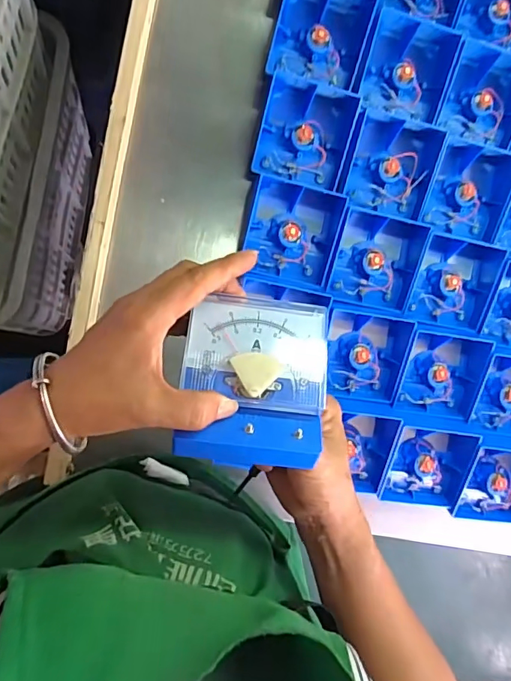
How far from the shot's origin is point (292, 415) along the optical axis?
0.284 meters

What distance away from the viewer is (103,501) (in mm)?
347

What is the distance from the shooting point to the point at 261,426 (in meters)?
0.280

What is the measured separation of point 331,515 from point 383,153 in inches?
14.82

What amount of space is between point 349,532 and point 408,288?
28.1 centimetres

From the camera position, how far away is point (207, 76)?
0.485 m

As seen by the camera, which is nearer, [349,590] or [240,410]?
[240,410]

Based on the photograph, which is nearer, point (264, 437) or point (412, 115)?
point (264, 437)

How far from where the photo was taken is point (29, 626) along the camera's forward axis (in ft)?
0.568

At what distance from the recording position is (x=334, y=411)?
0.338 metres

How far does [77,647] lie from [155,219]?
0.394 metres

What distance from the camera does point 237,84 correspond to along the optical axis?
48.3cm

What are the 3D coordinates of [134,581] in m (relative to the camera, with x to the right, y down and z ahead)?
(-0.058, 0.116, 0.218)

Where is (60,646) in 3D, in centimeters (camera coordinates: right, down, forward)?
(-7.4, 11.6, 17.0)

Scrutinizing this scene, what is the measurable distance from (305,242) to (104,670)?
0.409 metres

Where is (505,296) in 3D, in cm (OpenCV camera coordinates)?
(28.6, -4.9, 53.3)

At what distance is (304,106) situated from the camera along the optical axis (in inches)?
19.47

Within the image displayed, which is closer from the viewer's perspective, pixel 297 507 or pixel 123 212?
pixel 297 507

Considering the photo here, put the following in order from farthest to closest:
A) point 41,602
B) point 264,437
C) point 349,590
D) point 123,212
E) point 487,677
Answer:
point 487,677, point 123,212, point 349,590, point 264,437, point 41,602

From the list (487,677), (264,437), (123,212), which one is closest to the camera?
(264,437)

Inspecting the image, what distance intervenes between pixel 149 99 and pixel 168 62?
0.142 ft

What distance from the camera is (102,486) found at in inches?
14.23

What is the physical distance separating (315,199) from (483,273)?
210mm
